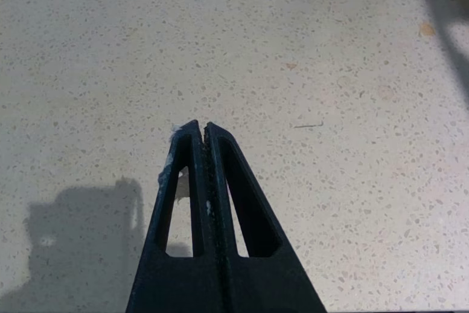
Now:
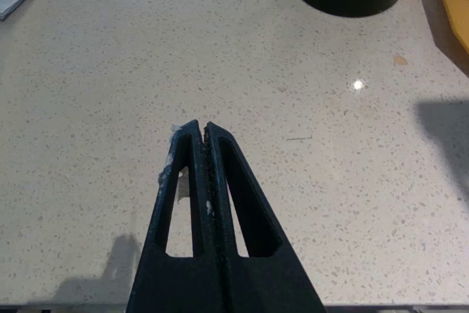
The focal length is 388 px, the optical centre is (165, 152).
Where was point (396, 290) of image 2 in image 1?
[405, 297]
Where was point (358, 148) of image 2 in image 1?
[374, 137]
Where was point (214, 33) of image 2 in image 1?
out of view
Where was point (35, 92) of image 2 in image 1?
[10, 71]
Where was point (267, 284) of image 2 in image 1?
on the gripper
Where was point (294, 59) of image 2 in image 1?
[306, 28]
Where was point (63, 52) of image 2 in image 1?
[39, 21]
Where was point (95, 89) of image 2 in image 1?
[78, 67]
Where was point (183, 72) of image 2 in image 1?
[178, 45]
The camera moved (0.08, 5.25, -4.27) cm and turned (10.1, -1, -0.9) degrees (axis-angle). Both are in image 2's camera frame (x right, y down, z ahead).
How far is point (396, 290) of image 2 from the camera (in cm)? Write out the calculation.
Match in image 1: (405, 297)
Lens distortion: small
Corrected for the turn = (405, 297) rotated by (-10.1, 1, 0.9) degrees = (434, 388)
Shift in y = 388 − 290 = 98 px
Pixels from centre = 388 − 152 = 236 px
Depth = (focal length × move down − pixels from centre × move ahead) / shift = (388 × 5.25 − 236 × (-4.27)) / 98 = (2037 − (-1007.72)) / 98 = 3044.72 / 98 = 31.1 cm
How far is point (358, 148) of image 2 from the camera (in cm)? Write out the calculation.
Match in image 1: (374, 137)
Lens distortion: small
Corrected for the turn = (374, 137) rotated by (-10.1, 1, 0.9) degrees = (385, 209)
Shift in y = 209 − 148 = 61 px
Pixels from centre = 209 − 152 = 57 px
Depth = (focal length × move down − pixels from centre × move ahead) / shift = (388 × 5.25 − 57 × (-4.27)) / 61 = (2037 − (-243.39)) / 61 = 2280.39 / 61 = 37.4 cm
